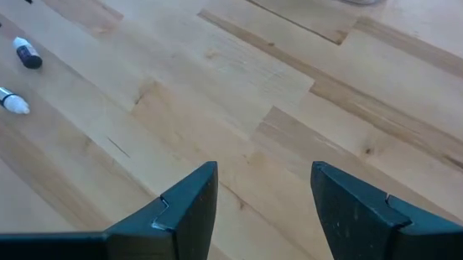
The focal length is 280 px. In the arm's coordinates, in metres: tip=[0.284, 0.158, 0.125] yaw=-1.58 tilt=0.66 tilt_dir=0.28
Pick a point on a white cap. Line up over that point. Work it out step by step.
White cap: pixel (15, 104)
Where the gripper would land: (290, 193)
Error right in the picture ≈ -0.295 m
Error up in the picture ≈ 0.095 m
Picture right, in the arm's axes = (cos(yaw), sin(yaw)) = (cos(-1.58), sin(-1.58)) = (-0.009, -1.000)
Picture up, in the arm's axes = (-sin(yaw), cos(yaw)) = (1.000, -0.009)
Move = error right × picture right + error up × picture up = -0.295 × (-0.009, -1.000) + 0.095 × (1.000, -0.009) = (0.098, 0.294) m
Target = tip + move = (0.284, 0.158) + (0.098, 0.294) = (0.382, 0.452) m
Length of the move = √(0.098² + 0.294²) = 0.310 m
Lined up already (within 0.02 m)? 0.310 ≥ 0.02, so no
